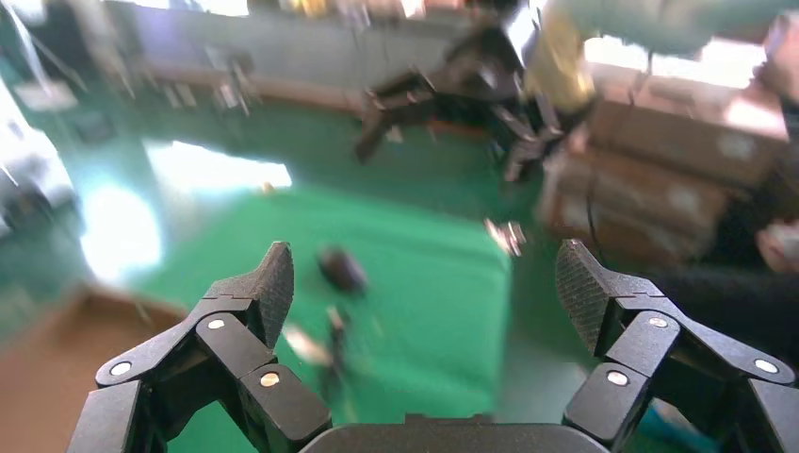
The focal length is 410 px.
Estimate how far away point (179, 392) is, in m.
0.10
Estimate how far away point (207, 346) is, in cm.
9.8
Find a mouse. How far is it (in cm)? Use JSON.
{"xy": [341, 270], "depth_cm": 49.8}
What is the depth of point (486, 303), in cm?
49.8
